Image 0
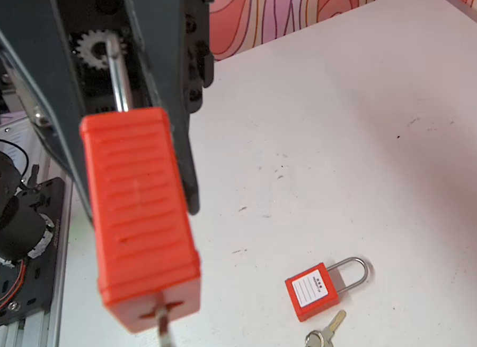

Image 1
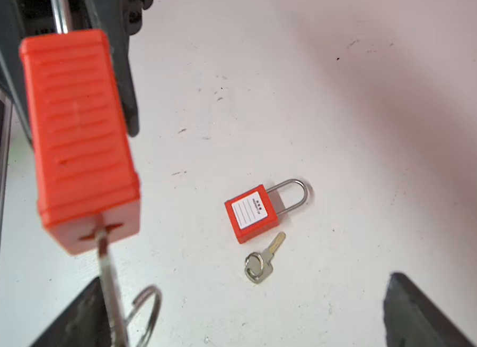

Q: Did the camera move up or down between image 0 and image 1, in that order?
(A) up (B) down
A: B
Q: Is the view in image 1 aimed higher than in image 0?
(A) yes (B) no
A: B
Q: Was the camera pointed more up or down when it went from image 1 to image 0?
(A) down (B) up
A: B
